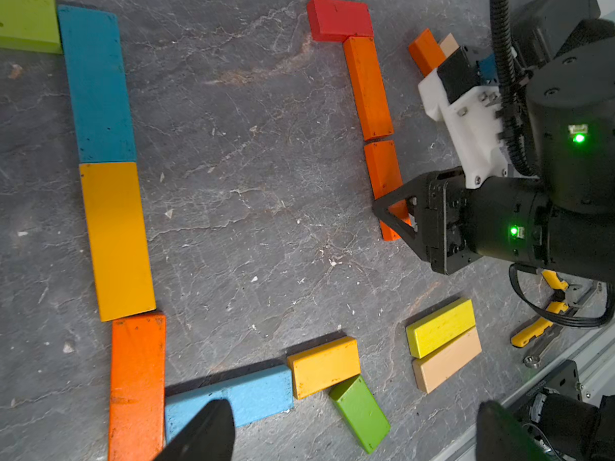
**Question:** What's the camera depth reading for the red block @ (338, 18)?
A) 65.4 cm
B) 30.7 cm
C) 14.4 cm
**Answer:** B

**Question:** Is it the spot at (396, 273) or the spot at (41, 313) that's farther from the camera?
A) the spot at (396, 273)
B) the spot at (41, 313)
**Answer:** A

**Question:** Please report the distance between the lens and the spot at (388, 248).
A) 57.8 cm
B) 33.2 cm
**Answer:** B

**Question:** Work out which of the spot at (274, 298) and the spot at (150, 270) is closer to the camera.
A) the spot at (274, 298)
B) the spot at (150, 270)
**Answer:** B

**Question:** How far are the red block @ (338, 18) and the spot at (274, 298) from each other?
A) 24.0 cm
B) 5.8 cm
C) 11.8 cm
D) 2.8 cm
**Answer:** A

